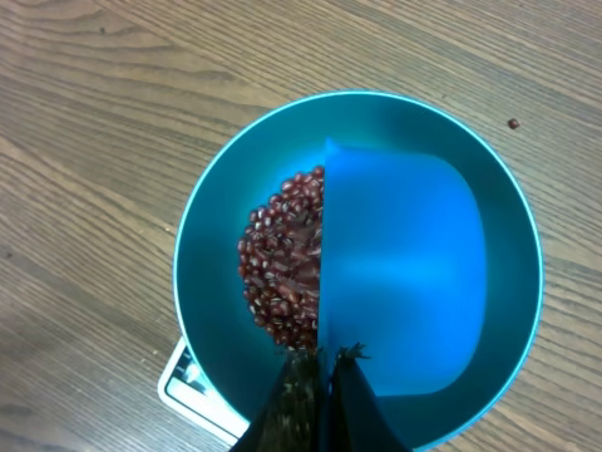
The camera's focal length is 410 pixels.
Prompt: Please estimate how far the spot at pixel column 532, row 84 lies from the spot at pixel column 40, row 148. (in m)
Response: 0.364 m

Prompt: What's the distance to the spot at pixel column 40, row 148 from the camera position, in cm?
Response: 31.9 cm

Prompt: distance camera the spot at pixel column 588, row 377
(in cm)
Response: 25.7 cm

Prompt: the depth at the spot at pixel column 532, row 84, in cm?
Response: 27.5 cm

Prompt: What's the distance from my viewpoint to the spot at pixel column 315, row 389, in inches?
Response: 2.9 in

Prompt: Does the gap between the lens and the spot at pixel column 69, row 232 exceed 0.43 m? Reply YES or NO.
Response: NO

